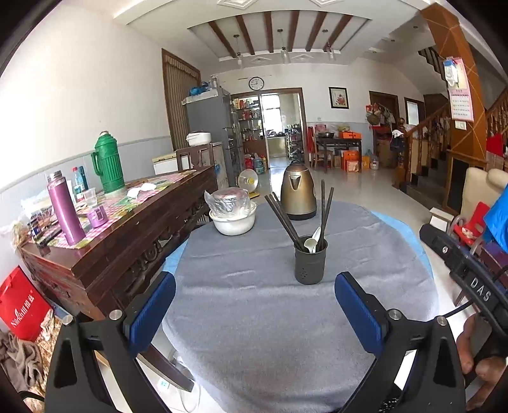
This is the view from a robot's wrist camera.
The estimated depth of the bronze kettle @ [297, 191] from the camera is 28.7 inches.
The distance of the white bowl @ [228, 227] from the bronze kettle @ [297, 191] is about 11.5 inches.
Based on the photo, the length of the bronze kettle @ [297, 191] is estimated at 8.9 inches.
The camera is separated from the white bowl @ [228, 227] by 27.3 inches.
